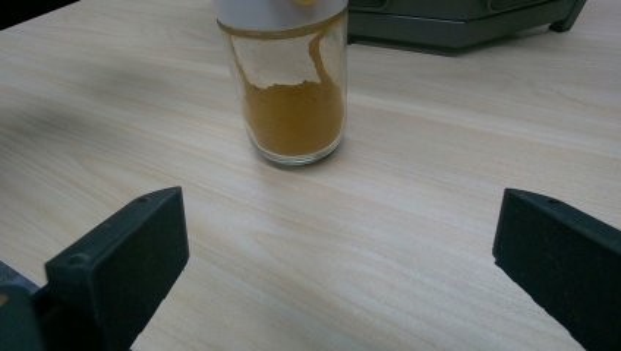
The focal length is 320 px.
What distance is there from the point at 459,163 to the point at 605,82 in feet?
0.485

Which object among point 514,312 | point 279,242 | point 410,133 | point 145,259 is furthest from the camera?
point 410,133

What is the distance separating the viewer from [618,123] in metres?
0.192

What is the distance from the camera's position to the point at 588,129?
19.0 centimetres

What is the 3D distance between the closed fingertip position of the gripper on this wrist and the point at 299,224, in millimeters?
47

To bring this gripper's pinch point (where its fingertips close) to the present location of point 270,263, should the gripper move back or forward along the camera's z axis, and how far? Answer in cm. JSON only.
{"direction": "forward", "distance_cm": 2.7}

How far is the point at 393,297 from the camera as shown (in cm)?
12.6

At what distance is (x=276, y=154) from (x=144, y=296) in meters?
0.114

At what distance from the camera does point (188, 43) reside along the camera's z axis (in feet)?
1.047

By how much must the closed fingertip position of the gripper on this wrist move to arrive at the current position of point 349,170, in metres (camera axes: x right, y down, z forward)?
(0.013, -0.009, 0.065)

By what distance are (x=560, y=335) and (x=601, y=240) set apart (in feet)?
0.243

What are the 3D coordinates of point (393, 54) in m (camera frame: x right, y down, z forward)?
(0.072, -0.104, 0.274)

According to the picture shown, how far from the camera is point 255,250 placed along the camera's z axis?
145 mm

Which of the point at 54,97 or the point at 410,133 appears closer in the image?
the point at 410,133

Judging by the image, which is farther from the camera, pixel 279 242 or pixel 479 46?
pixel 479 46

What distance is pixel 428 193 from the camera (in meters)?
0.162

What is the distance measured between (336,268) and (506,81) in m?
0.199

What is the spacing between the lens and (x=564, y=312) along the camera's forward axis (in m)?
0.071

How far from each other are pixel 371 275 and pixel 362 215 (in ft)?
0.103

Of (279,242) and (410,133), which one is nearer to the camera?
(279,242)

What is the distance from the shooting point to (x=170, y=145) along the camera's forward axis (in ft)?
0.665

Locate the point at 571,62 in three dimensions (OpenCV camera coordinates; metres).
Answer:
(0.206, -0.089, 0.248)

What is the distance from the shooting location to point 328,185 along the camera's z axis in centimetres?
17.1

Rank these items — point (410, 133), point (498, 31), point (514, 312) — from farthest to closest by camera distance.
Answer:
point (498, 31), point (410, 133), point (514, 312)

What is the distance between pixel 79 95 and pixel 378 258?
0.265m

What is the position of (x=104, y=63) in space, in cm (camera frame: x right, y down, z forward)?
(-19.3, -10.5, 29.7)

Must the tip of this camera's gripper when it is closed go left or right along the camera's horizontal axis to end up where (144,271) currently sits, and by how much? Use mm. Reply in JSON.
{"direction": "left", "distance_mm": 43}
